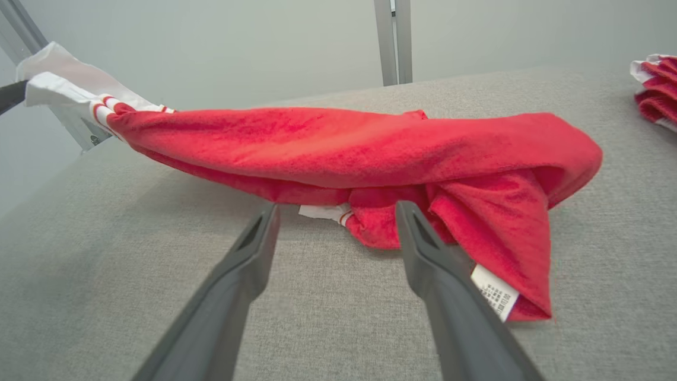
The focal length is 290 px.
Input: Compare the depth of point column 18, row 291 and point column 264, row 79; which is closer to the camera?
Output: Point column 18, row 291 is in front.
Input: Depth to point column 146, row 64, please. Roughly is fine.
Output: Roughly 0.82 m from the viewpoint.
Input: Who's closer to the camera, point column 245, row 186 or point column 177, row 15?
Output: I'd say point column 245, row 186.
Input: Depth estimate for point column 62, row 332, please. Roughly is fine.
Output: Around 0.24 m.
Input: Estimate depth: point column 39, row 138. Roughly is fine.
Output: The camera is 0.77 m from point column 39, row 138.
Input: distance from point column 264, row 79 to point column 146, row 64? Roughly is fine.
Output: Best guess: 0.36 m.
